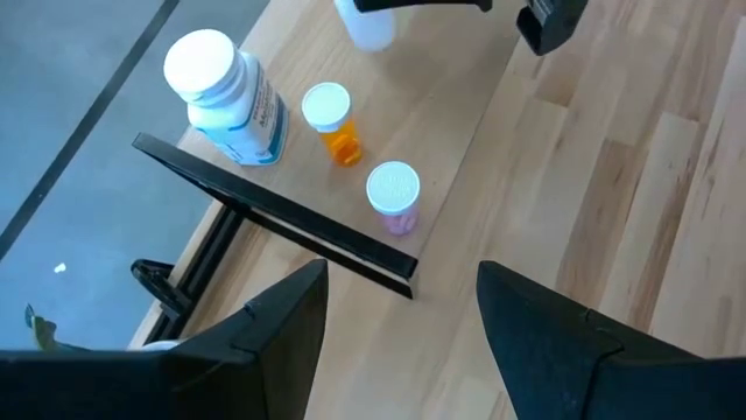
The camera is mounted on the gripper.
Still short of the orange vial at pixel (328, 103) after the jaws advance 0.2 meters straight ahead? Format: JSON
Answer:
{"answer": false}
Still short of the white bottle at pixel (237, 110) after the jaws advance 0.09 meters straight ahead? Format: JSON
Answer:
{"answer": true}
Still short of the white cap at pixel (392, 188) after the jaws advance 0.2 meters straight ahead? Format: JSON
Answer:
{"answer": false}
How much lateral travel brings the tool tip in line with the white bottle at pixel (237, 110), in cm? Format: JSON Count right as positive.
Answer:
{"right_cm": -8.6}
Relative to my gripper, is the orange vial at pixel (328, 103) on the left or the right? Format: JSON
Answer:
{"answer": "left"}
